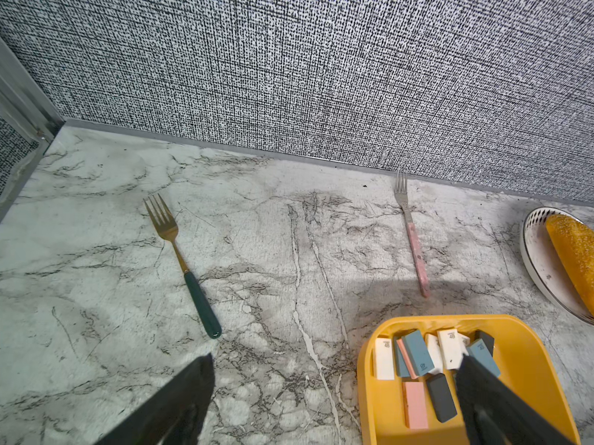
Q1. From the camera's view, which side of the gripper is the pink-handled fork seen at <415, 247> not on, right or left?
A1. left

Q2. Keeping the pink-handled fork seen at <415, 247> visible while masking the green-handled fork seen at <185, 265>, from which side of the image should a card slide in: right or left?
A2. left

